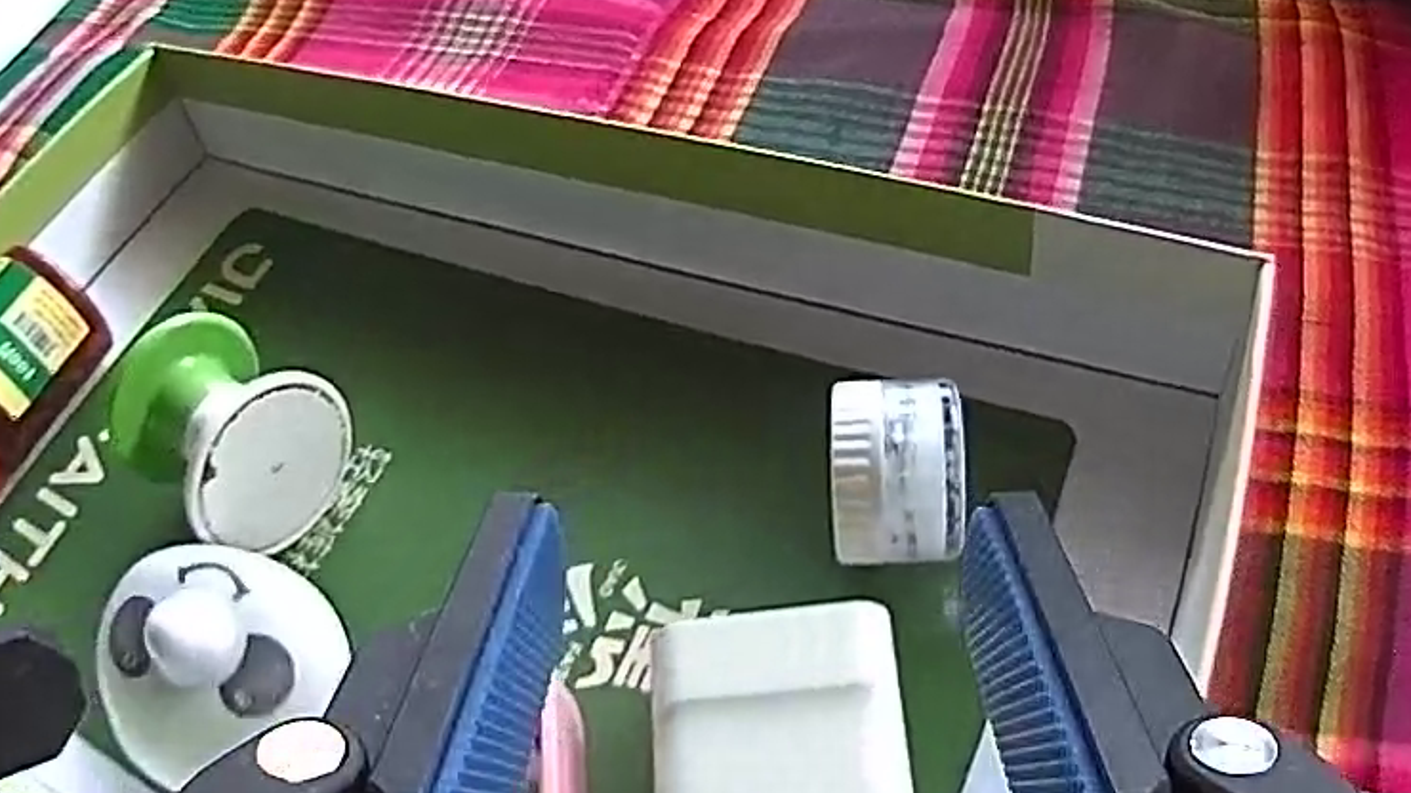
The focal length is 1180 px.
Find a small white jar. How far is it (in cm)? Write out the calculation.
Pixel: (900, 471)
Edges: (895, 380), (901, 565)
Apparent span = √((901 − 895)² + (565 − 380)²) = 185 px
True span ≈ 2.6 cm
Depth = focal length × true span ÷ apparent span = 1180 × 2.6 ÷ 185 = 16.6 cm
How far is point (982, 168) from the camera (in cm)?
23.9
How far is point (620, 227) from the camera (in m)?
0.22
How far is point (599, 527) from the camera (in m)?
0.19
